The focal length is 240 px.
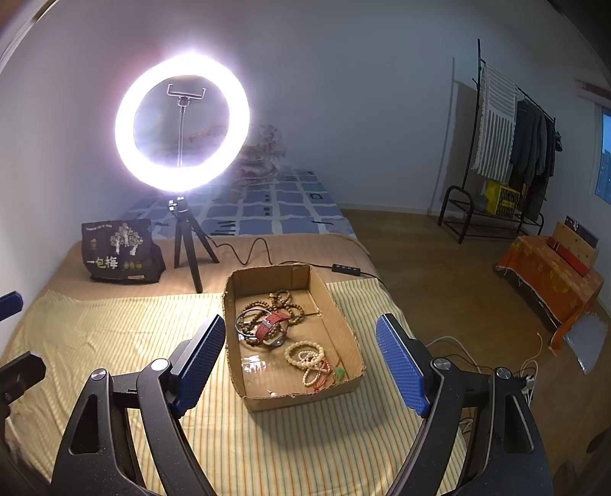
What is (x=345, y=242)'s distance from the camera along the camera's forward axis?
705 mm

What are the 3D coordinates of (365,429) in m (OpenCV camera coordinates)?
(0.089, 0.244, 0.250)

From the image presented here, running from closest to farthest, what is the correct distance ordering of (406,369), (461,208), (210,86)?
(406,369), (210,86), (461,208)

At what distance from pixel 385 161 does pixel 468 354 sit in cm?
151.8

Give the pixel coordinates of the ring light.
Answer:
[182, 122]

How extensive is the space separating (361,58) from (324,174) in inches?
38.89

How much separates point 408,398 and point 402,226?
1.767 m

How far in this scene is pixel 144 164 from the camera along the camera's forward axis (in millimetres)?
351

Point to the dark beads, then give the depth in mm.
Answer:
(275, 305), 436 mm

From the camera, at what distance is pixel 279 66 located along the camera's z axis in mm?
1241

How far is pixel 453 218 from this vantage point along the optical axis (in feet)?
6.240

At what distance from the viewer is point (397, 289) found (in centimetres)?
103.1

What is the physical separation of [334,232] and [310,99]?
1198 mm

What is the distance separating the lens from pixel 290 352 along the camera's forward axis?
1.164 feet

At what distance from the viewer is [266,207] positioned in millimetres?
945

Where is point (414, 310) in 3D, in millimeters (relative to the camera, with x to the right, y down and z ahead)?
(489, 245, 909)

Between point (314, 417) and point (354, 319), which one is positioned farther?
point (354, 319)

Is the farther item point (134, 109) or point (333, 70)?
point (333, 70)

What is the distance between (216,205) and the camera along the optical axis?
94.8 cm
